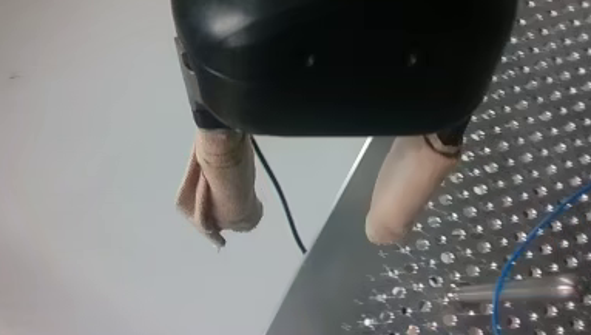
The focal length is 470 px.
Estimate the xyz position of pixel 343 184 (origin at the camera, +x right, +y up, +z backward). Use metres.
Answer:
(0.039, -0.014, -0.384)

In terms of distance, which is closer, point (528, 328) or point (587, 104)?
point (528, 328)

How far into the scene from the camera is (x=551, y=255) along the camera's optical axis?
0.350m

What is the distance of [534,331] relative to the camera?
1.101 ft

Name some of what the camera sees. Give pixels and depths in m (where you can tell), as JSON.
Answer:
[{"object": "metal post", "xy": [516, 289], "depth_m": 0.236}, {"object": "thin black wire", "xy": [283, 198]}]

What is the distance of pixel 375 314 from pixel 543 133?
0.645 ft

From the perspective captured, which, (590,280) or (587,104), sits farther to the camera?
(587,104)

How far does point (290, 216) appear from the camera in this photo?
0.400 meters

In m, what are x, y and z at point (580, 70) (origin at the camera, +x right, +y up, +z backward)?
(0.236, 0.080, -0.393)

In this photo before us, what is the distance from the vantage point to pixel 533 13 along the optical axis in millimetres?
411

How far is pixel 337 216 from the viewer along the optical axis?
1.192 ft

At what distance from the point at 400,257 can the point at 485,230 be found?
0.068 meters

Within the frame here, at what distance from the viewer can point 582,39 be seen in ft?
1.317

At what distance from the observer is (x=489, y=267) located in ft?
1.143

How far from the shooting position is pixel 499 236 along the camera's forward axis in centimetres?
35.5

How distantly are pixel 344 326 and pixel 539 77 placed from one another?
0.257 meters

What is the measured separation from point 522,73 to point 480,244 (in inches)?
5.90
